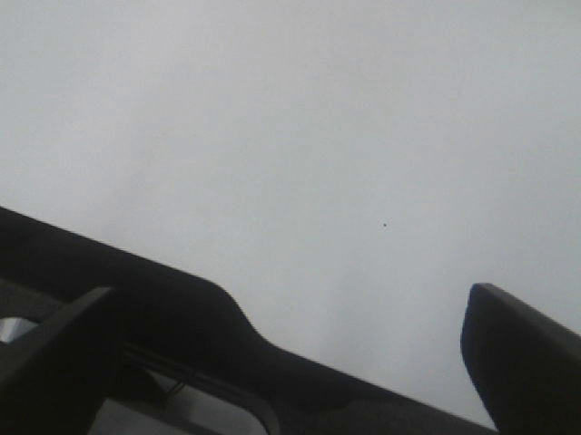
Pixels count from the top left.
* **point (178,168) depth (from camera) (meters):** 0.336
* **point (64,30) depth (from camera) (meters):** 0.364
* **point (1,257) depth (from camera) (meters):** 0.327
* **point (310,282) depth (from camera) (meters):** 0.312
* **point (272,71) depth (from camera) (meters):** 0.346
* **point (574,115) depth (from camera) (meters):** 0.325
